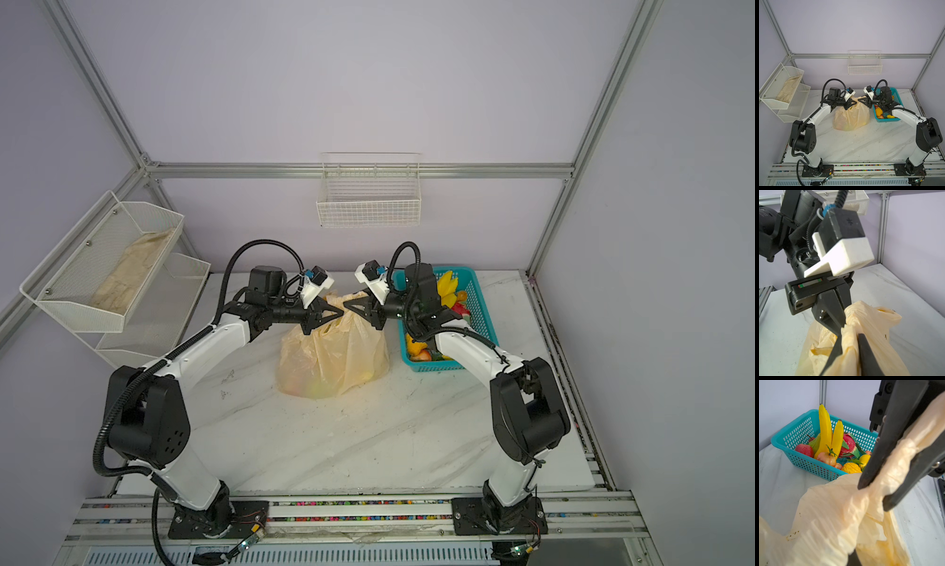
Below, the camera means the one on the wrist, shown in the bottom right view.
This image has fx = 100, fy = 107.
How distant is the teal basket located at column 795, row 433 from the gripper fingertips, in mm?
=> About 369 mm
